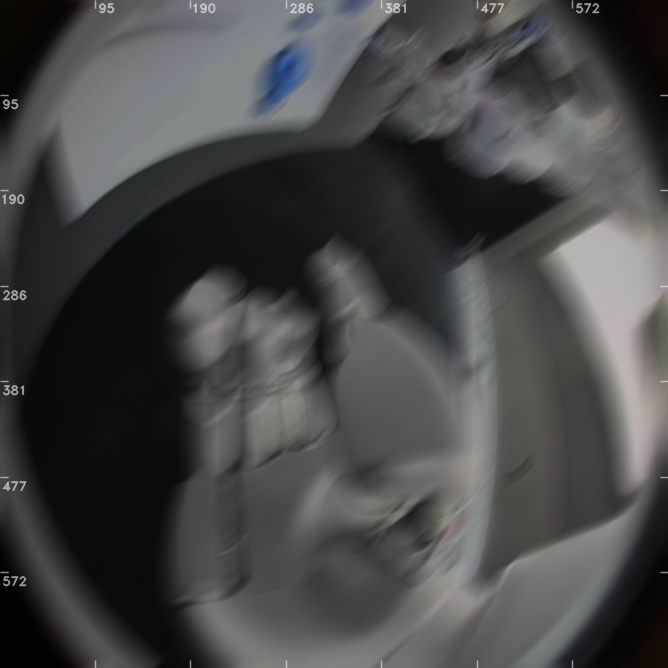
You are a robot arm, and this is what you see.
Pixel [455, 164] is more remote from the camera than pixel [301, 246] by 0.88 meters.
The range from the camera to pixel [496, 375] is 1.30 meters.
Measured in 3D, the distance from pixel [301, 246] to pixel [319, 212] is 0.24 meters.
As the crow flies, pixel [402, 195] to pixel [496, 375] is 1.70 meters.
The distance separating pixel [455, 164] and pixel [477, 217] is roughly 0.66 meters.
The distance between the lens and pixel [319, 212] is 0.87 meters.
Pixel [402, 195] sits 1.69 meters from the camera.
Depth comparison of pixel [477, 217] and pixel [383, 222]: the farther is pixel [477, 217].
